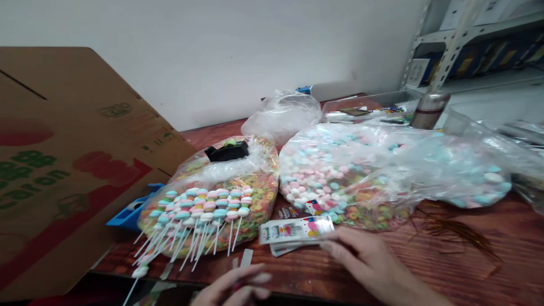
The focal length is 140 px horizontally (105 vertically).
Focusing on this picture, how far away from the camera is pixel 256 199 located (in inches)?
15.51

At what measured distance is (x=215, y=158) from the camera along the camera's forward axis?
53.2cm

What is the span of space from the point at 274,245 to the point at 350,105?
0.880 metres

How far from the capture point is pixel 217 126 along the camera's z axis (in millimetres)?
1175

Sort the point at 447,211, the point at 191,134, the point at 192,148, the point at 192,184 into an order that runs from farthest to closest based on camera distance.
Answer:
1. the point at 191,134
2. the point at 192,148
3. the point at 192,184
4. the point at 447,211

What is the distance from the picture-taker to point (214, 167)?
479 mm

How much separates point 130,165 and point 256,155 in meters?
0.479

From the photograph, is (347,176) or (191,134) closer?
(347,176)

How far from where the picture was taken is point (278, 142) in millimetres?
606

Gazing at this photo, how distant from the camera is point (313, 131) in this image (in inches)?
18.00

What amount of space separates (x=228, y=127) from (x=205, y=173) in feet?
2.375

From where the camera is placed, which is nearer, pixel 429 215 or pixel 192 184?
pixel 429 215

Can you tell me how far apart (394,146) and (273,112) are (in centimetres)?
39.1

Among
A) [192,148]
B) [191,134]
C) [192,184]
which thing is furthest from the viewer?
[191,134]

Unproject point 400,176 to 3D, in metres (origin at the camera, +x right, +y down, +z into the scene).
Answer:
(0.304, 0.072, 0.313)

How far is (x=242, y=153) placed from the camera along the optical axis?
0.498 metres

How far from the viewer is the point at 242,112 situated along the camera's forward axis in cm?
124.2

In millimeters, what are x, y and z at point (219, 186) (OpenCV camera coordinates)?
(-167, 142, 472)

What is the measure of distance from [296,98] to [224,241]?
64.0 centimetres

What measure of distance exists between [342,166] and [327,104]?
56.8cm

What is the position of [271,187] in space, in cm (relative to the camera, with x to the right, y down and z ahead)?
(-0.2, 12.7, 39.6)

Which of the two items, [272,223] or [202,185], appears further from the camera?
[202,185]

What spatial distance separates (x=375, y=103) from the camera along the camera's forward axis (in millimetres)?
722
